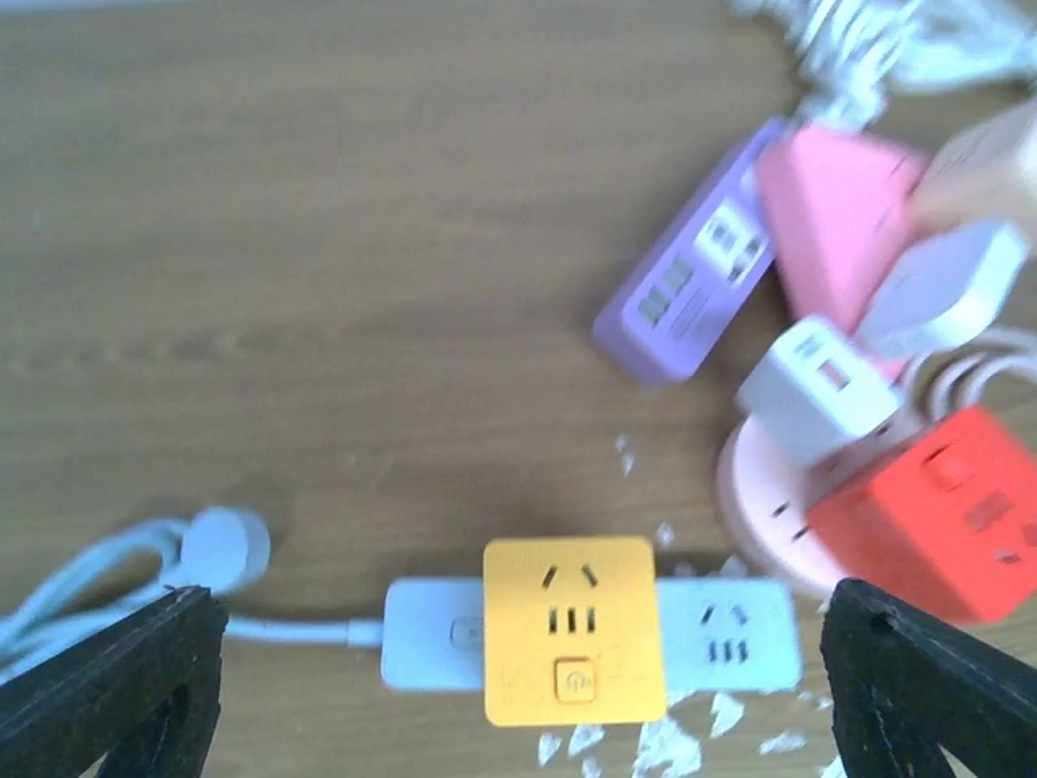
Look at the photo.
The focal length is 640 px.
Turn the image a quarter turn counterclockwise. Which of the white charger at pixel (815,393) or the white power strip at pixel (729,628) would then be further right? the white power strip
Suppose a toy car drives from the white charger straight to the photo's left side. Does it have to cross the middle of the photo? yes
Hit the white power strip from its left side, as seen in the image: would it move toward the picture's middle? no
